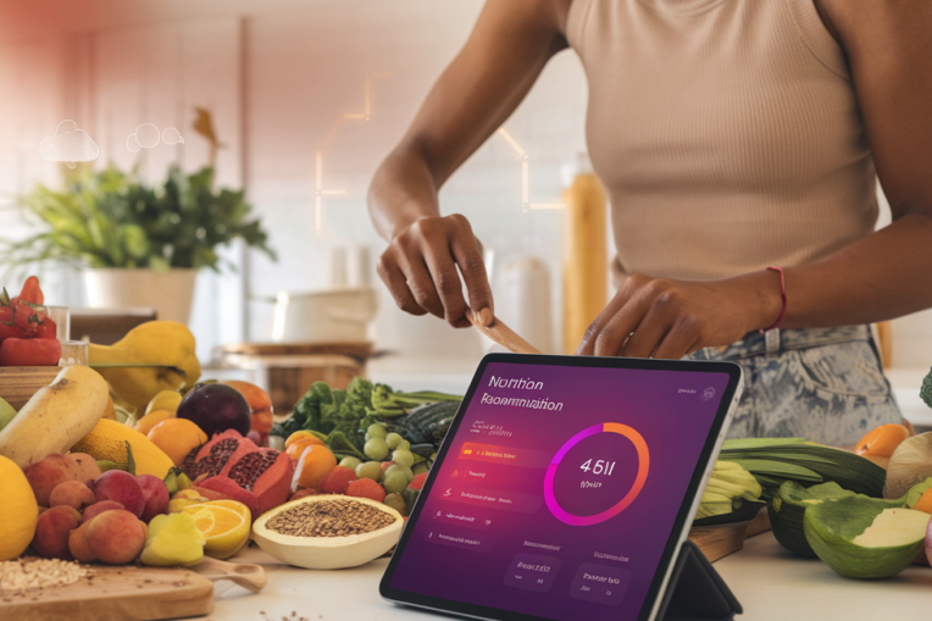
Who's farther from the camera here, the bowl of seeds at (328, 531) or the tablet at (565, 492)? Answer: In terms of distance to the camera, between the bowl of seeds at (328, 531) and the tablet at (565, 492) the larger belongs to the bowl of seeds.
Distance to pixel (647, 301) exceeds distance to pixel (630, 458) by how much? Round it. Answer: Subtracting the depth of pixel (630, 458) from that of pixel (647, 301) gives 0.26 meters.
From the camera, how far is the grain pile at (17, 572)? Round it. Answer: The grain pile at (17, 572) has a depth from the camera of 0.75 meters.
Please report the distance between the lens and the zucchini at (811, 463). Round it. Answer: Along the camera's viewing axis, the zucchini at (811, 463) is 0.95 meters out.
How far from the camera would you say pixel (549, 488) is? Round it. Answer: Pixel (549, 488) lies at roughly 0.73 meters from the camera.
I want to know how far pixel (647, 548) is from the camera. Round it. Answer: The range from the camera to pixel (647, 548) is 0.66 meters.
